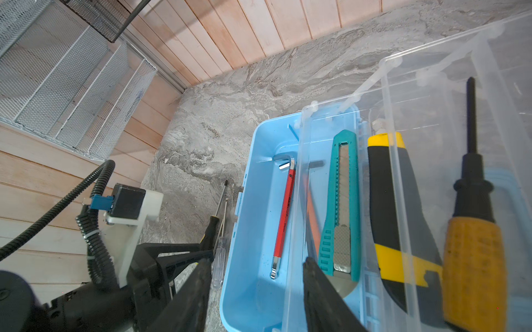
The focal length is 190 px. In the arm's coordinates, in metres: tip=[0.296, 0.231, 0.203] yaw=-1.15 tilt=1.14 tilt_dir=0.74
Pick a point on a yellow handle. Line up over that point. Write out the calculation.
Yellow handle: pixel (473, 287)
Going straight down, the gripper lands at: (337, 280)
Gap right in the picture ≈ 0.092 m
Gap up in the picture ≈ -0.008 m
Picture right, in the arm's axes = (cos(yaw), sin(yaw)) = (cos(-1.15), sin(-1.15)) = (0.408, -0.913)
Picture up, in the arm's axes = (-sin(yaw), cos(yaw)) = (0.913, 0.408)
Move = gap right · picture right + gap up · picture up = 0.092 · (0.408, -0.913) + (-0.008) · (0.913, 0.408) = (0.030, -0.087) m
New position = tip + move = (0.296, 0.231) + (0.030, -0.087) = (0.326, 0.144) m
Length of the move = √(0.030² + (-0.087)²) = 0.092 m
Lined up to begin with (within 0.02 m)? 0.092 ≥ 0.02, so no
